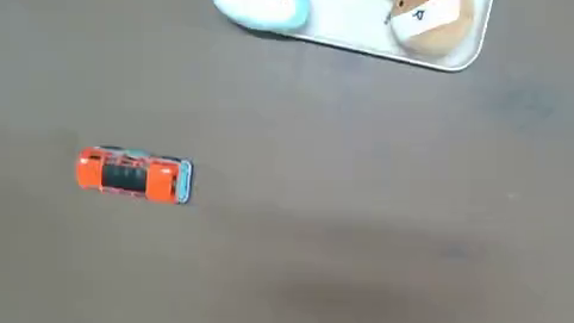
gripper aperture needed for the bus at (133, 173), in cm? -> ~5.0 centimetres
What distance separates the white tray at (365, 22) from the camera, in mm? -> ~534 millimetres
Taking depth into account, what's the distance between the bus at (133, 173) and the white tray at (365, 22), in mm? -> ~314 millimetres
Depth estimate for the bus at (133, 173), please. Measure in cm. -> ~50.9 centimetres
